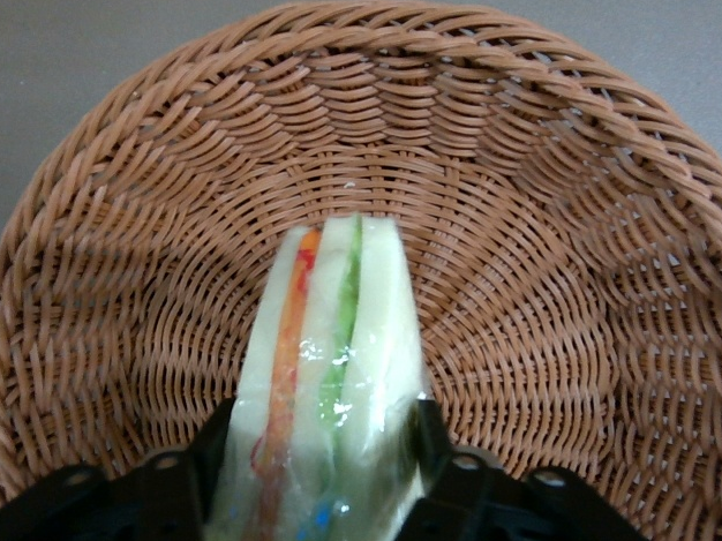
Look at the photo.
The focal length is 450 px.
(1) How far would I have to move to get from the point at [164, 241] to the sandwich at [326, 385] in a straight line? [mm]
Solution: Around 104 millimetres
(2) Find the distance between the sandwich at [326, 385] and the camera. [mm]
Solution: Around 137 millimetres
(3) Assess if the point at [586, 288] is at a larger distance from the camera than the point at [397, 332]. Reply YES or NO.
Solution: YES
(4) What's the camera depth reading for the point at [591, 121]? [mm]
Solution: Around 142 millimetres
(5) I'm wondering how far the point at [698, 324] is from the point at [397, 332]. [mm]
Solution: Around 111 millimetres
(6) If I'm looking through this camera, how far away is the point at [698, 324]? [mm]
Solution: Around 160 millimetres
(7) Which is farther away in this picture, the point at [444, 117] or the point at [164, 241]?
Solution: The point at [164, 241]
